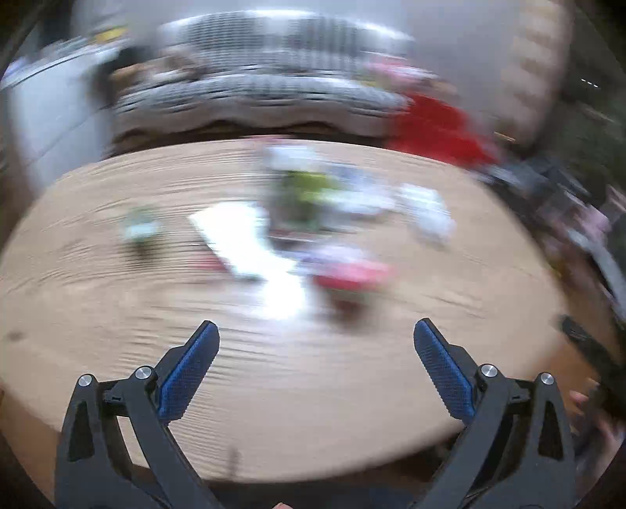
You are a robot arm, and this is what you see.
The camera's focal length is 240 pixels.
What's the distance to the surface at (452, 391) from the camera position? Round it. Don't use digits.
seven centimetres

Roughly how far is the surface at (198, 266) from the surface at (273, 443) in the actual scene? Round it. Don't use digits.
nineteen centimetres

Estimate, in the real 3D scene, the distance from the surface at (240, 339) to the surface at (142, 245). Round it. Don't use digits.
eighteen centimetres

The surface at (254, 123) is it farther from camera than the surface at (273, 443)? (Y/N)
Y

Please verify whether the lens is less than 67 centimetres from the surface at (406, 146). (Y/N)
N

Which is farther from the spot the photo was taken from, the surface at (142, 245) or the surface at (240, 339)?
the surface at (142, 245)

What depth does the camera see the surface at (198, 266) at? Round it. Don't use digits.
twenty-four centimetres

Roughly how far is the surface at (406, 146) from the surface at (452, 391) in the actual scene? Round it. Don't use digits.
one hundred seven centimetres

